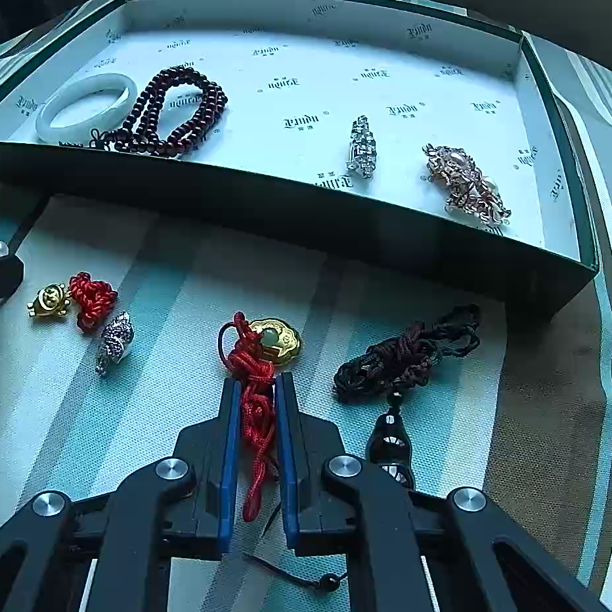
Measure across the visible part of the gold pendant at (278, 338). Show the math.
True size: about 1.6 cm
Edges: (268, 318), (290, 360)
Apparent size = sqrt((290 - 268)^2 + (360 - 318)^2) = 47 px
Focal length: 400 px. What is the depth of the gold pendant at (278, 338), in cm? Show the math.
Depth = focal length * true size / apparent size = 400 * 1.6 / 47 = 13.6 cm
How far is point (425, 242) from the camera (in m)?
0.128
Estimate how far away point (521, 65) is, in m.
0.202
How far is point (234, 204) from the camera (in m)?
0.149
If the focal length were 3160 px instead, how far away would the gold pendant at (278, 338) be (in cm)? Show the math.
Depth = focal length * true size / apparent size = 3160 * 1.6 / 47 = 107.6 cm
